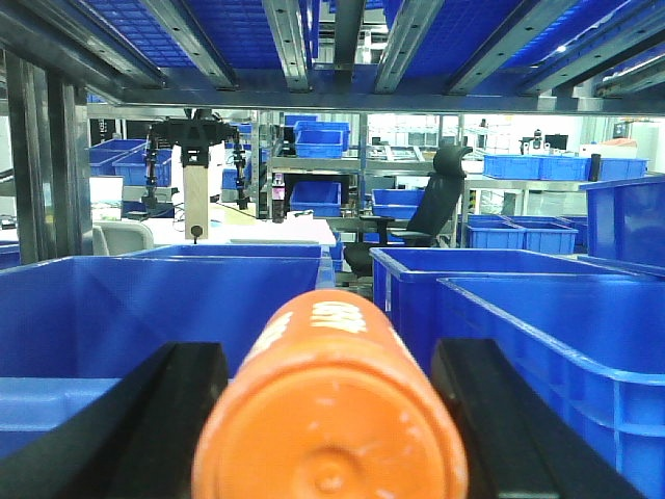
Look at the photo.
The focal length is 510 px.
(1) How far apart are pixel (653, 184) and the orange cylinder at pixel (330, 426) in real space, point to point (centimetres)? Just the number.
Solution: 98.3
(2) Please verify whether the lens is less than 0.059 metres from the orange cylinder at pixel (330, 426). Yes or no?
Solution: No.
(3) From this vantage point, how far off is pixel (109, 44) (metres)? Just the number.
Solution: 0.791
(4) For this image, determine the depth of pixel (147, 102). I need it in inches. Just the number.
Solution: 39.6
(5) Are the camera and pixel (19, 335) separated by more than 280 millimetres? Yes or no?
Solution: Yes.
